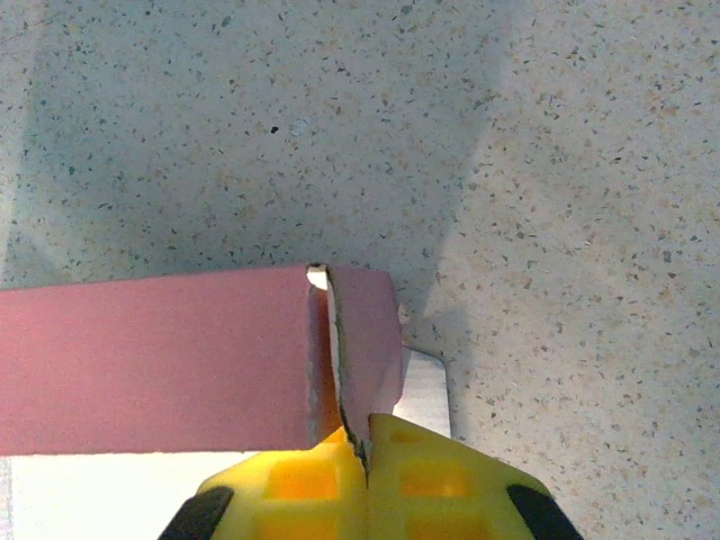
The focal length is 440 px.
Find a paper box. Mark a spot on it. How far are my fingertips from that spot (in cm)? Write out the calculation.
Where the fingertips would meet: at (368, 438), depth ≈ 9.3 cm
Paper box: at (236, 360), depth ≈ 6.4 cm
Ahead = object depth - fingertip depth = 6.4 - 9.3 = -2.9 cm
Right of the fingertips ≈ -2.0 cm
Down from the fingertips ≈ -2.2 cm
Total distance = √(ahead² + right² + down²) = √((-2.9)² + (-2.0)² + (-2.2)²) = 4.2 cm
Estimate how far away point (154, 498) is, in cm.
20.7
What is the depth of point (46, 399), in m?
0.07
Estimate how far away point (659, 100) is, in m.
0.18
